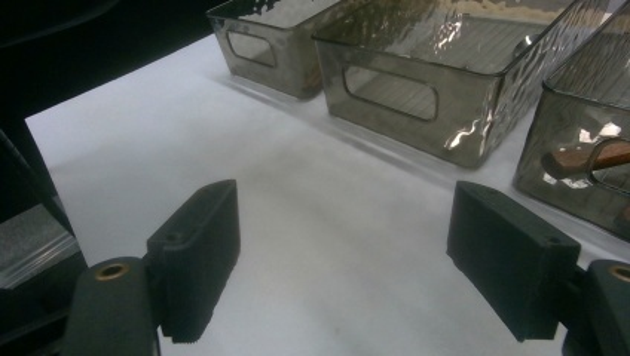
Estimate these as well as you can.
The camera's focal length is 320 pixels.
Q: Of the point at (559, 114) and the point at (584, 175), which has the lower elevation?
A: The point at (584, 175).
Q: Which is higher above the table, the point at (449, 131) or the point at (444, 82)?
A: The point at (444, 82).
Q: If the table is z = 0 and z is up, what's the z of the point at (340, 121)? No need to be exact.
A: 0 mm.
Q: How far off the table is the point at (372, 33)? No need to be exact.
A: 46 mm.
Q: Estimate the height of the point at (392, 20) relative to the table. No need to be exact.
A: 45 mm.
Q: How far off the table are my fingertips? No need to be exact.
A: 95 mm.
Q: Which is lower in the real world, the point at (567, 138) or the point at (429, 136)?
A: The point at (429, 136).
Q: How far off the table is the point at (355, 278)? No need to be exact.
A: 0 mm.
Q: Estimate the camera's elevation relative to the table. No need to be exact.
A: 180 mm.
